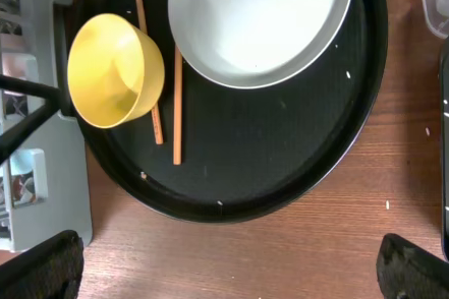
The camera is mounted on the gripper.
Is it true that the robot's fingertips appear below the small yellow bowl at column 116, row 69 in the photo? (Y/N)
Y.
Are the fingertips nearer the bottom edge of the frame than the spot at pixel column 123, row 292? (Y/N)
N.
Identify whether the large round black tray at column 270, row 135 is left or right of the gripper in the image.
Right, judging by the image.
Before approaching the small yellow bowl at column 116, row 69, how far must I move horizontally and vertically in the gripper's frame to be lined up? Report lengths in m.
In the end effector's frame, pointing the fingers straight at the small yellow bowl at column 116, row 69 calls for a shift of 0.138 metres to the left and 0.030 metres down.
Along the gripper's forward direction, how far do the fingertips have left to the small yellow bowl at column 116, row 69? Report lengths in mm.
Still 322 millimetres.
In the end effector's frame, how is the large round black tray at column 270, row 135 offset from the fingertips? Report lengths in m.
It's 0.041 metres to the right, 0.073 metres down and 0.227 metres forward.
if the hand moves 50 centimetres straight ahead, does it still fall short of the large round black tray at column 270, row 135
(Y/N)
N.
